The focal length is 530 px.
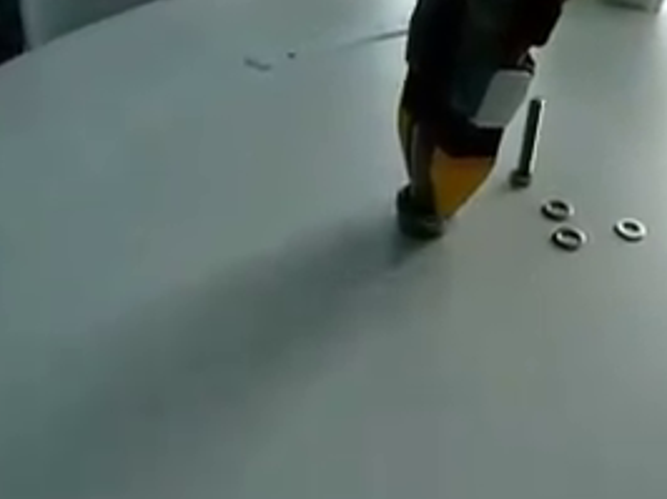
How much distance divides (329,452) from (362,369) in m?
0.04

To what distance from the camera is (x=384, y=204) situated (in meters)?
0.33

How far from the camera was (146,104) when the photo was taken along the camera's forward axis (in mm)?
517

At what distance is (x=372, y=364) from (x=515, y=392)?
0.07 meters

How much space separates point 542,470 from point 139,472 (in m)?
0.17

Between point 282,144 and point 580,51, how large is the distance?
40.0cm

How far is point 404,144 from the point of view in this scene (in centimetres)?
29.7

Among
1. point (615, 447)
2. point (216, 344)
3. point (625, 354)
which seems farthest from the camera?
point (216, 344)

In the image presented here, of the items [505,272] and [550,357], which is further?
[505,272]

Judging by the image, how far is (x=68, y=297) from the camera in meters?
0.30

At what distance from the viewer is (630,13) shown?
2.523ft

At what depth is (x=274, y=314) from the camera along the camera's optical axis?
0.869 feet

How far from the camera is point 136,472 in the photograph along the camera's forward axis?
0.20m

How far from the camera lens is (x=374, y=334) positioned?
0.25 meters

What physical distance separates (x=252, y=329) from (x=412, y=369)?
0.271 feet

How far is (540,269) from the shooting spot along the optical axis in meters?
0.27

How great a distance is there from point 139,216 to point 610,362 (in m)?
0.30

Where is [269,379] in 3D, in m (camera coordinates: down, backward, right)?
(0.057, -0.234, -0.030)

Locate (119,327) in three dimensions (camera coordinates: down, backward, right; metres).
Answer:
(0.037, -0.272, -0.119)

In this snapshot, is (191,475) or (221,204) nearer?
(191,475)

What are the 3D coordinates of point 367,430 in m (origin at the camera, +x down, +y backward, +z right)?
(0.072, -0.207, 0.012)

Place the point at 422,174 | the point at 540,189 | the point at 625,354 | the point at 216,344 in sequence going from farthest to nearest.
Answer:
the point at 540,189
the point at 422,174
the point at 216,344
the point at 625,354

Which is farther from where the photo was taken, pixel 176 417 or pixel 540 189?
pixel 540 189
